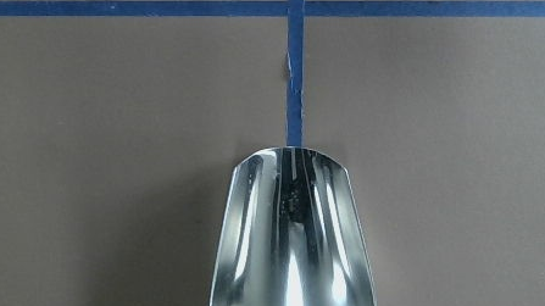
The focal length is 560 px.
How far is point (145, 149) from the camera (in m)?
0.365
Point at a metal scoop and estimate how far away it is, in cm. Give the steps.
Position in the image: (293, 298)
Opposite edges: (211, 292), (372, 292)
Apparent span = 372 - 211 = 161 px
Actual span ≈ 9.5 cm
Depth = focal length * actual span / apparent span = 560 * 9.5 / 161 = 33.0 cm
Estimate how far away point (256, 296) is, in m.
0.334
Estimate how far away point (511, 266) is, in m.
0.362
